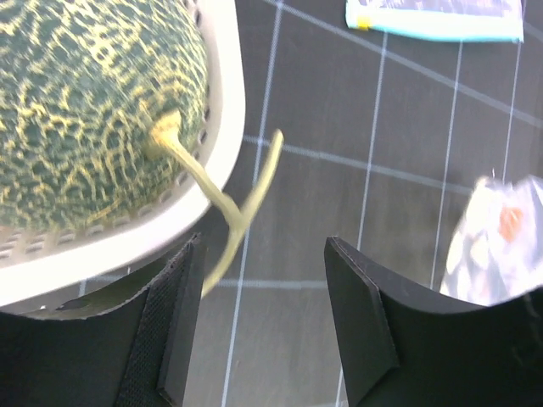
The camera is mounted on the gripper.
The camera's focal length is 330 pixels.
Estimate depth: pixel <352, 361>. 4.1 in
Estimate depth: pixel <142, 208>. 5.5 in
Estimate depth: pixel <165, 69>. 4.4 in
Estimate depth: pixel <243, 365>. 9.9 in
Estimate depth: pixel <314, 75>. 10.7 in
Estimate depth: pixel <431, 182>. 13.3 in
